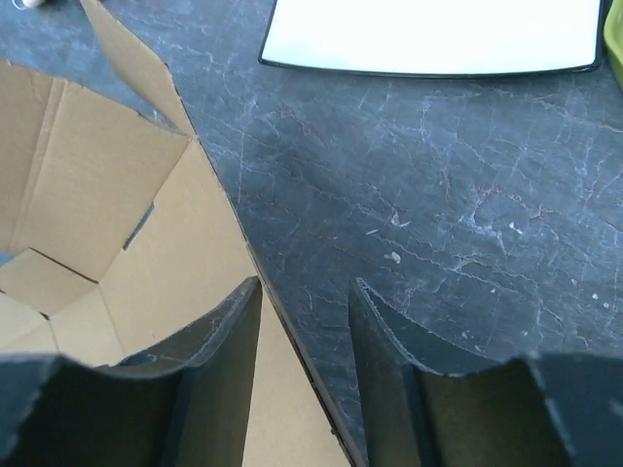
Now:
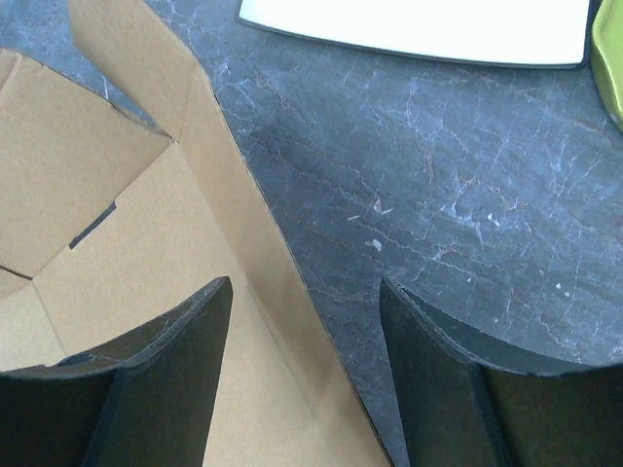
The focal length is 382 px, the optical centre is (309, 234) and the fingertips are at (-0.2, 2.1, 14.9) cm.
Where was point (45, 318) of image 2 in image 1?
[107, 318]
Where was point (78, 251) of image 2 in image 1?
[130, 252]
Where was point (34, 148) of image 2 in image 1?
[85, 158]
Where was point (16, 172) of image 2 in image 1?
[74, 182]
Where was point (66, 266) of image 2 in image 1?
[122, 267]
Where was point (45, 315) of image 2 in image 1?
[107, 316]
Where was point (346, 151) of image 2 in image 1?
[363, 169]
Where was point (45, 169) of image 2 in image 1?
[95, 177]
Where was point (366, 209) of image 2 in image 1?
[384, 223]
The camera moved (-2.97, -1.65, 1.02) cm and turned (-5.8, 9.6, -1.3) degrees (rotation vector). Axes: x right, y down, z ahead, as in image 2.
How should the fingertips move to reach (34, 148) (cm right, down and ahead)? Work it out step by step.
Same point in image 1: (85, 158)
Lens distortion: small
Corrected for the turn = (85, 158) rotated by (5.8, -9.6, 1.3) degrees = (-17, 97)
Parallax in x = -17 - 34 = -51 px
Pixels from centre = -17 - 309 = -326 px
Depth = (focal length * move right - pixels from centre * move ahead) / parallax = (382 * (-2.97) - (-326) * 1.02) / (-51) = (-1134.54 - (-332.52)) / (-51) = -802.02 / (-51) = 15.7 cm
Right of the camera: about -11.5 cm
Down from the camera: about -3.6 cm
From the fingertips = (right, down, depth) - fingertips = (-11.5, -3.6, 15.7) - (-0.2, 2.1, 14.9) = (-11.3, -5.7, 0.8) cm
Between the fingers? no
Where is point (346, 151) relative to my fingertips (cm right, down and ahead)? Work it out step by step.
Same point in image 1: (363, 169)
Lens distortion: small
Corrected for the turn = (363, 169) rotated by (5.8, -9.6, 1.3) degrees = (301, 130)
Parallax in x = 301 - 346 = -45 px
Pixels from centre = 301 - 309 = -8 px
Depth = (focal length * move right - pixels from centre * move ahead) / parallax = (382 * (-2.97) - (-8) * 1.02) / (-45) = (-1134.54 - (-8.16)) / (-45) = -1126.38 / (-45) = 25.0 cm
Right of the camera = (x - centre x) * depth / focal length = (346 - 309) * 25.0 / 382 = 2.4 cm
Down from the camera = (y - centre y) * depth / focal length = (151 - 234) * 25.0 / 382 = -5.4 cm
From the fingertips = (right, down, depth) - fingertips = (2.4, -5.4, 25.0) - (-0.2, 2.1, 14.9) = (2.6, -7.5, 10.1) cm
Between the fingers? no
